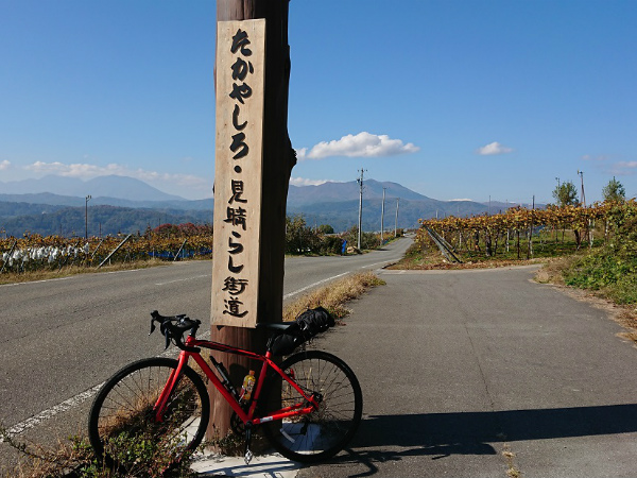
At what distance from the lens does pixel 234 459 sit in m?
3.29

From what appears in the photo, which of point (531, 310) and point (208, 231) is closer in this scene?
point (531, 310)

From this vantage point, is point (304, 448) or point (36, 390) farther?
point (36, 390)

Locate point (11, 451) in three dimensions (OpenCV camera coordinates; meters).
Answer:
(-2.14, 1.48, 3.37)

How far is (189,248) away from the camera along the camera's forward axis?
27909 millimetres

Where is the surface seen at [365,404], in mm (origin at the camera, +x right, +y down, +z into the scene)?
(409, 1443, 4354)

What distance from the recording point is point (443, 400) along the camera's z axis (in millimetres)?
4471

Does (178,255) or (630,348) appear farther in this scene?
(178,255)

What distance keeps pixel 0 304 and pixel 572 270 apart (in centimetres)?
1268

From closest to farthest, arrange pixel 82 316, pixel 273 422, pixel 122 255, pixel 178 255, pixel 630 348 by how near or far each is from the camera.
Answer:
pixel 273 422 → pixel 630 348 → pixel 82 316 → pixel 122 255 → pixel 178 255

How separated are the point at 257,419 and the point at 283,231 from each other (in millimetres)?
1323

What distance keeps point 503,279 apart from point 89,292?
10340 millimetres

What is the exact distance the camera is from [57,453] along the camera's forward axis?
3005 mm

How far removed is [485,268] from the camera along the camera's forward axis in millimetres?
17869

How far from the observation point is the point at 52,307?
8.58 meters

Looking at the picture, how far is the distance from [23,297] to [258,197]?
8.30 metres

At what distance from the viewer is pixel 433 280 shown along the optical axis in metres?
13.7

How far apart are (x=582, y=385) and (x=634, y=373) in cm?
79

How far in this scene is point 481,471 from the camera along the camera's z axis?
10.6ft

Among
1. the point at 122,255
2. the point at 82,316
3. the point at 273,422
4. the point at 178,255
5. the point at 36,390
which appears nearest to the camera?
the point at 273,422

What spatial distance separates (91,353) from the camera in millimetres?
5882

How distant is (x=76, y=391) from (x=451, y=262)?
1749 centimetres

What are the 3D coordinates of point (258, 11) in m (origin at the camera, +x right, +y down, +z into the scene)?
(-0.41, -1.55, 3.35)
